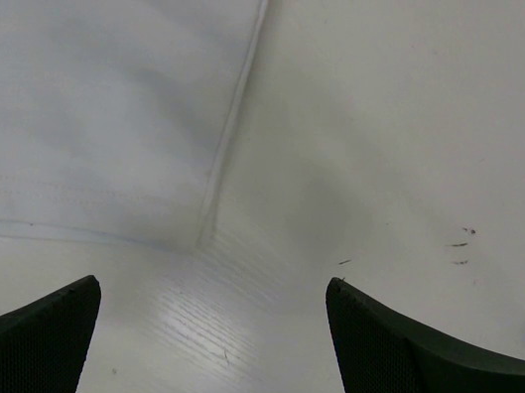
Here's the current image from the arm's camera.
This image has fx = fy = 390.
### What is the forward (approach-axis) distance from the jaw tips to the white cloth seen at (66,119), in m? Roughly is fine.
around 0.08m

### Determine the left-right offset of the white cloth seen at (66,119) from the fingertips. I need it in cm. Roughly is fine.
7cm to the left

